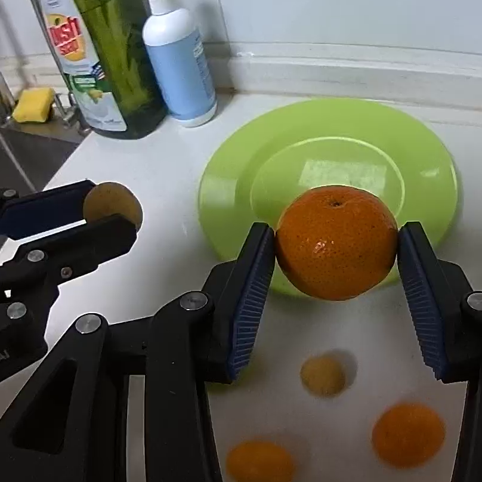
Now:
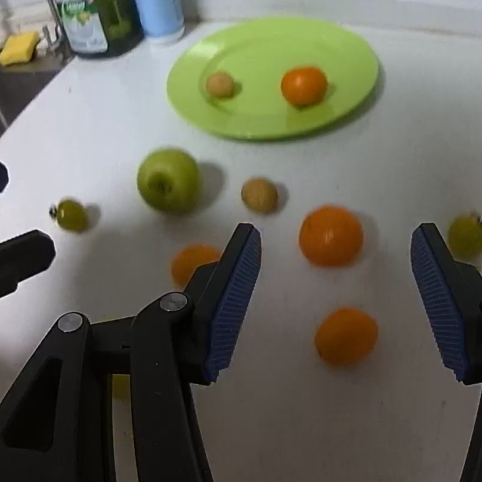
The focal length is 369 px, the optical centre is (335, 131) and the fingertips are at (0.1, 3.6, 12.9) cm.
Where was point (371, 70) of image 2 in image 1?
[444, 171]
